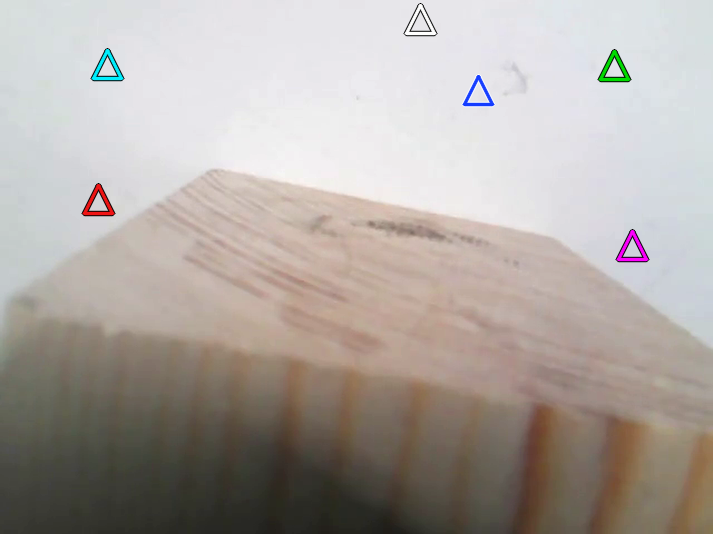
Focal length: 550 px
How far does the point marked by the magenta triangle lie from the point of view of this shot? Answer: 12.7 cm
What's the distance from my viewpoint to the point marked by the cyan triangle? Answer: 11.3 cm
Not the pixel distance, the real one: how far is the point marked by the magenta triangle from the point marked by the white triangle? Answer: 7.0 cm
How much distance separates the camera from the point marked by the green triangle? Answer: 11.5 cm
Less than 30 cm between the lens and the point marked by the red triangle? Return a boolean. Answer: true
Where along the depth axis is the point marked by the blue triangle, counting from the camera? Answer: 11.5 cm
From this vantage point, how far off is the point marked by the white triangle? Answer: 11.0 cm
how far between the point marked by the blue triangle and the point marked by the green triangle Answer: 2.8 cm
